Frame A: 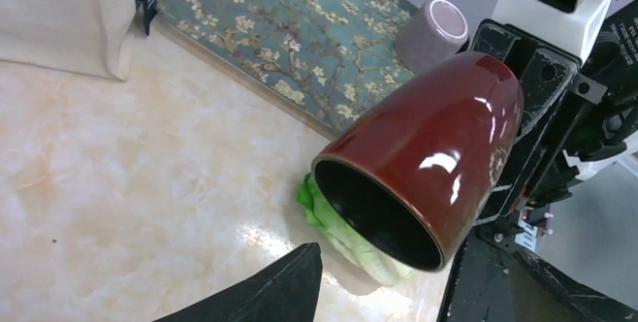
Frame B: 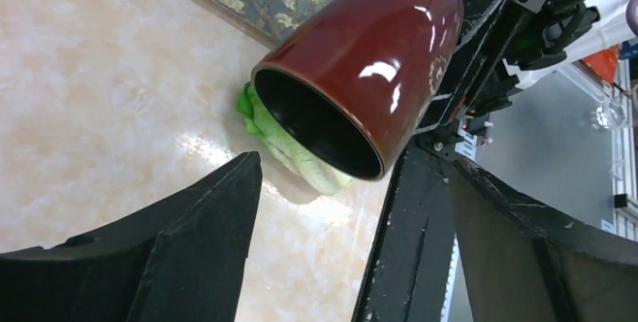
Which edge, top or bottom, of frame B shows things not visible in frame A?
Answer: bottom
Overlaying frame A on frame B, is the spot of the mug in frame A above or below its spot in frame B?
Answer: below
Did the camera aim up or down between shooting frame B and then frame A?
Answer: up
